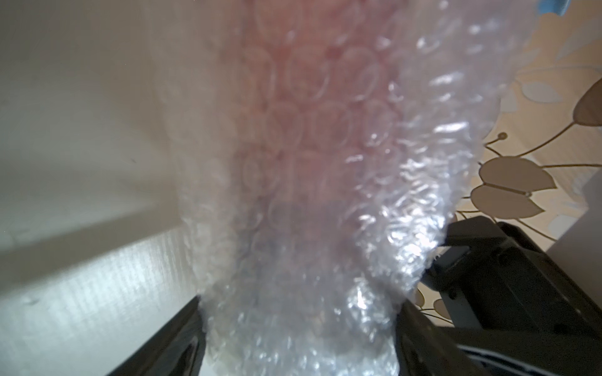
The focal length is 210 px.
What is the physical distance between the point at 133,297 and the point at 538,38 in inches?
29.22

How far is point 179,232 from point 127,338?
5.7 cm

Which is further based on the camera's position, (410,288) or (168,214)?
(168,214)

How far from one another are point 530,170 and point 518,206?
85mm

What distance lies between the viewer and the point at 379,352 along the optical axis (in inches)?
3.20

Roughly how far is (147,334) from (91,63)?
0.127m

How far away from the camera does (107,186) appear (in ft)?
0.289

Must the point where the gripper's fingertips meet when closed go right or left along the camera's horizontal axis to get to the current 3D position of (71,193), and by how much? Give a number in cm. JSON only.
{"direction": "left", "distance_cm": 8.8}

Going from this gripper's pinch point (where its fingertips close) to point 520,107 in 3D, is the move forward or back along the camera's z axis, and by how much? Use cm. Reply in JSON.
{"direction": "forward", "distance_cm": 37.6}

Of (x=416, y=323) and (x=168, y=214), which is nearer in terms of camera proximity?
(x=416, y=323)

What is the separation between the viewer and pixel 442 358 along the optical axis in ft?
0.204

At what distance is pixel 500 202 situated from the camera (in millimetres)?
532

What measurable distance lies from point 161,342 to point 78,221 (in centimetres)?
5.9

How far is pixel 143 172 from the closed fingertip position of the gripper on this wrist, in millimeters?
91

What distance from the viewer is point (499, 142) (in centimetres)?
50.8

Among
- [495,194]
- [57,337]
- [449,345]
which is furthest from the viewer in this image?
[495,194]

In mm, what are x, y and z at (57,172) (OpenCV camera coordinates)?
(-89, -5, 77)

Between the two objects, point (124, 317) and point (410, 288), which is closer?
point (410, 288)

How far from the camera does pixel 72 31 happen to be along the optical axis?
0.070 m

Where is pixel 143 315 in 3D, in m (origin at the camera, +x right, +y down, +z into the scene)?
(-0.085, 0.065, 0.113)

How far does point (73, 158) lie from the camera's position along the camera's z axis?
78 millimetres

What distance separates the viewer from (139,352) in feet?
0.208

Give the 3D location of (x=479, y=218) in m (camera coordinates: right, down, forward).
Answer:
(0.146, 0.024, 0.170)

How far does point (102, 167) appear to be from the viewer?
0.279ft

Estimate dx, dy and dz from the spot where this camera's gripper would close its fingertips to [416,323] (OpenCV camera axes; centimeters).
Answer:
(4.2, -0.4, -1.9)

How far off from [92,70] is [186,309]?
9.0cm

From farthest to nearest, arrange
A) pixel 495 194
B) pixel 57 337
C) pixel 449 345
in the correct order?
pixel 495 194, pixel 57 337, pixel 449 345
